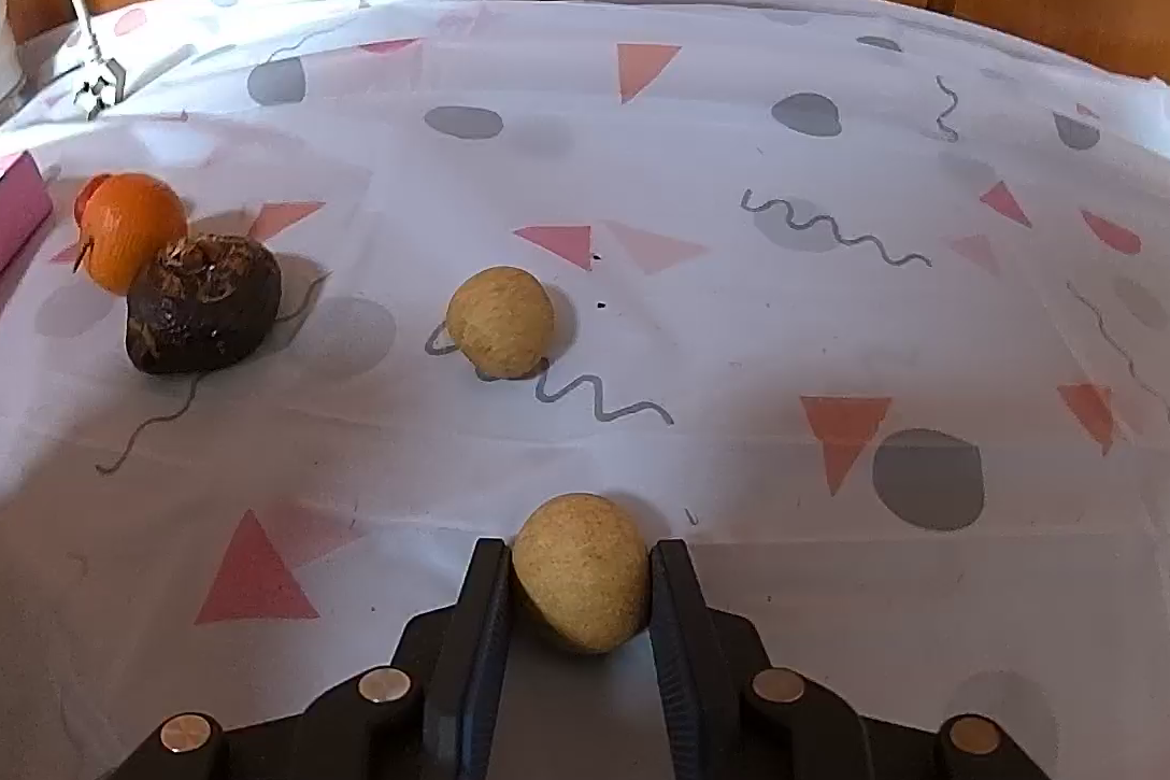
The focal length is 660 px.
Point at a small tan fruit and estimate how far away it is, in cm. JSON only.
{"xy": [581, 583], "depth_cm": 10.8}
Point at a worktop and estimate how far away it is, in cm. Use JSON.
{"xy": [808, 332], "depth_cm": 17.4}
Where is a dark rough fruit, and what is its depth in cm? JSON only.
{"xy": [202, 303], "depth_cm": 15.1}
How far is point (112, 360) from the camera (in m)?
0.162
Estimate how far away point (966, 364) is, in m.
0.167
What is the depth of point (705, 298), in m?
0.184
